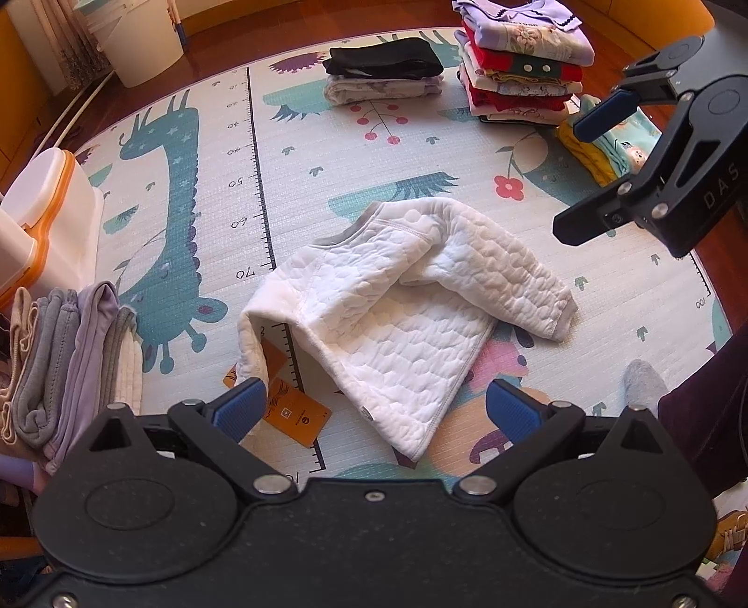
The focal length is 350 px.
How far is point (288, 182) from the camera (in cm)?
53.4
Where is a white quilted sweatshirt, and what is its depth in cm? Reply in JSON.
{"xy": [393, 302], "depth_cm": 43.7}
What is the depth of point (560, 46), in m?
0.394
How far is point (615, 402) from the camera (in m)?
0.376
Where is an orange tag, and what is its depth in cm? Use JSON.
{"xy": [292, 412], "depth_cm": 39.3}
